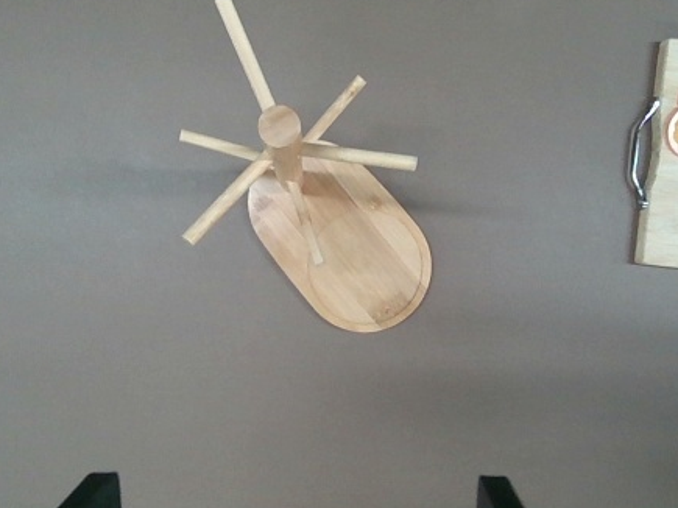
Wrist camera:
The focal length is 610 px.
3D dist the spot at 501,338 to the spot at 346,170 = 245 millimeters
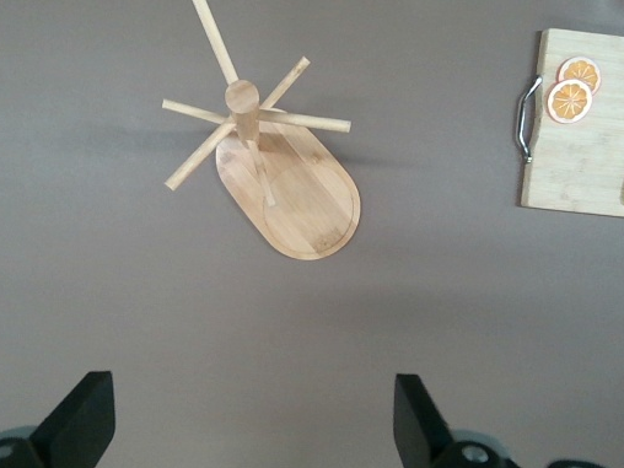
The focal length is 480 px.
3D dist the spot at 14,218 to the spot at 369,353 = 507 millimeters
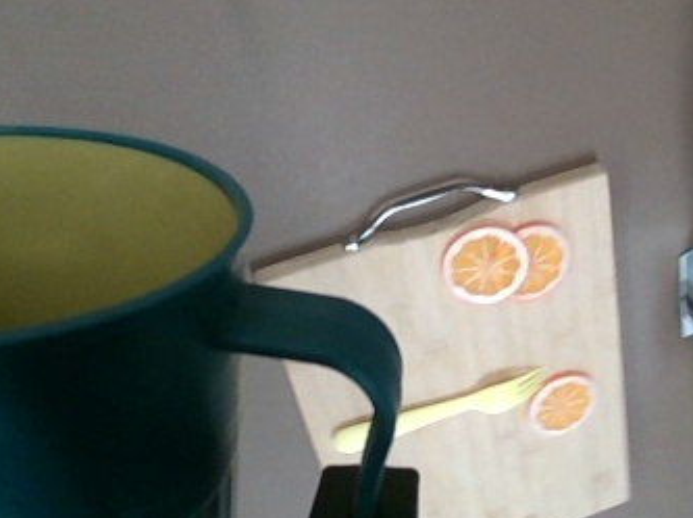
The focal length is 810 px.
3D dist the spot at 571,69 to the spot at 373,28 = 131 millimeters
